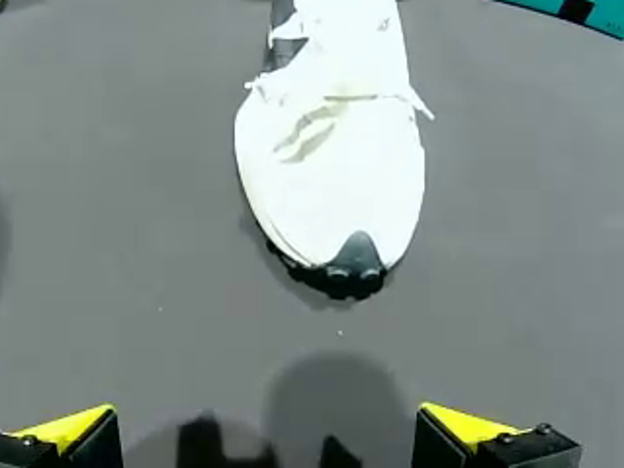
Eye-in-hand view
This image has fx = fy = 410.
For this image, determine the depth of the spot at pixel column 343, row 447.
About 190mm
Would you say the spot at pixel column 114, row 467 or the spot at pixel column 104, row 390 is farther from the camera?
The spot at pixel column 104, row 390
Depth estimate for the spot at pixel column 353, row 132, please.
About 200mm
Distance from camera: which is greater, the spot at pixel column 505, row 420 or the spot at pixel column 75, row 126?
The spot at pixel column 75, row 126
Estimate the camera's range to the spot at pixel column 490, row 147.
About 299mm
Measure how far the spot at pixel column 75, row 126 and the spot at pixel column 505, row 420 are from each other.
About 353mm
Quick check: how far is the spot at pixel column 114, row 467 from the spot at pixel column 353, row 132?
About 174mm
